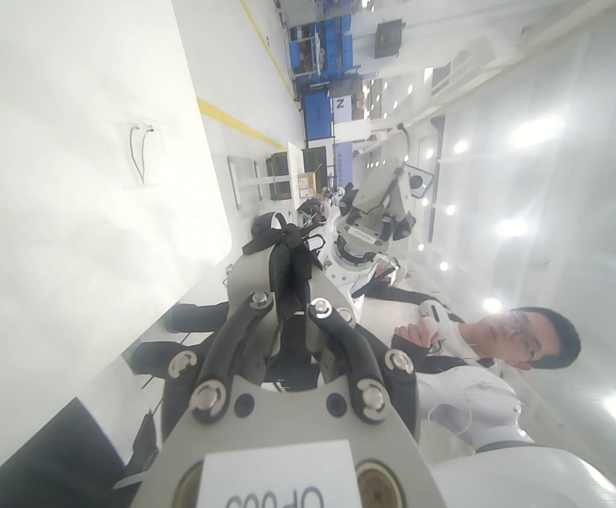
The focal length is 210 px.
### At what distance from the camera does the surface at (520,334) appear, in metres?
0.613 m

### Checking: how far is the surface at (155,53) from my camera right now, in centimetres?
38.9 cm

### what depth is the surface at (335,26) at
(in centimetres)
427.3 cm

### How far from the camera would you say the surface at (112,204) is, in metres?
0.301 m

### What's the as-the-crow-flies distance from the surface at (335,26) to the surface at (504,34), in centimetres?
295.8 cm

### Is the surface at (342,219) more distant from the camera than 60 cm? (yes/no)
no

